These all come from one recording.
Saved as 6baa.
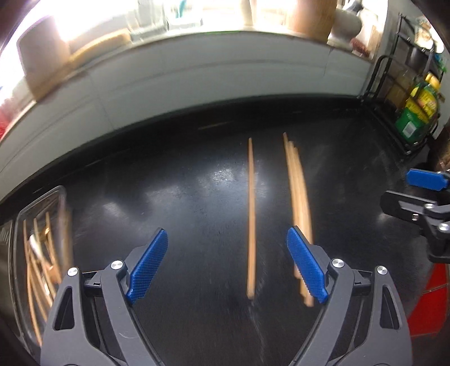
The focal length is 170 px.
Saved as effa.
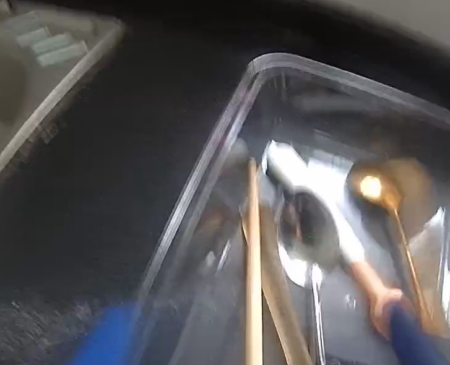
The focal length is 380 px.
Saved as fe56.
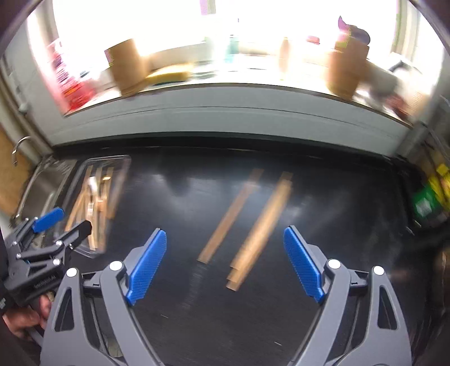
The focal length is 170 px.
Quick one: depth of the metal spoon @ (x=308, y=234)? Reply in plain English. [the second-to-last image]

226 mm, roughly.

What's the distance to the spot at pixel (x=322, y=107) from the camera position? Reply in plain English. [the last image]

300 mm from the camera.

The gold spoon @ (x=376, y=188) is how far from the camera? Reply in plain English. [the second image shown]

That's 238 mm.

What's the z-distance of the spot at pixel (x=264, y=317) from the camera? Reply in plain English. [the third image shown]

Maybe 227 mm.

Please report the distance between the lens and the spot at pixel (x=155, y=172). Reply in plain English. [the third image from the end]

251 mm.

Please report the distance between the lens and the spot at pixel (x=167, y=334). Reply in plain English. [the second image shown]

Depth: 190 mm.

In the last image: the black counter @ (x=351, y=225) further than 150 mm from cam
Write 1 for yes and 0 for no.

1

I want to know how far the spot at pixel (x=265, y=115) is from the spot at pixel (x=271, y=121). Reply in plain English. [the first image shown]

Approximately 19 mm.

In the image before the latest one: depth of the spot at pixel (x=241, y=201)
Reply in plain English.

Around 234 mm.

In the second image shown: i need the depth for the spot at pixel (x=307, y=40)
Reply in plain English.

Estimated at 323 mm.

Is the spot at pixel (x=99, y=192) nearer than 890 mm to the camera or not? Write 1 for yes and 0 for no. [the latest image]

1

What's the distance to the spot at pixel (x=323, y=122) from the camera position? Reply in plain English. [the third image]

It's about 329 mm away.

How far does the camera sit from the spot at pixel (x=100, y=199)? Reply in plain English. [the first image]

It's roughly 224 mm from the lens.

